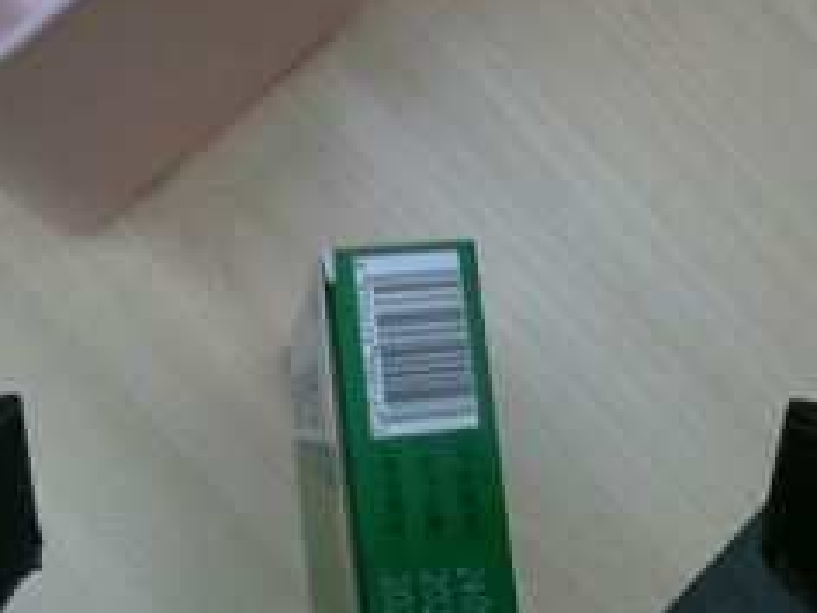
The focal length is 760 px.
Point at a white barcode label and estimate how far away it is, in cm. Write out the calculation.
Location: (410, 282)
Opposite edges: (406, 252), (425, 432)
Apparent size = √((425 - 406)² + (432 - 252)²) = 181 px
Real size ≈ 3.1 cm
Depth = focal length · real size / apparent size = 760 · 3.1 / 181 = 13.0 cm
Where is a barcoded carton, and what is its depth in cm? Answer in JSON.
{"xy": [410, 580], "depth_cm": 12.6}
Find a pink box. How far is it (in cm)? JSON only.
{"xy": [74, 64], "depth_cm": 16.2}
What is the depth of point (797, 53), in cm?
29.7
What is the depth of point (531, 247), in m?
0.28
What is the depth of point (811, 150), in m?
0.29
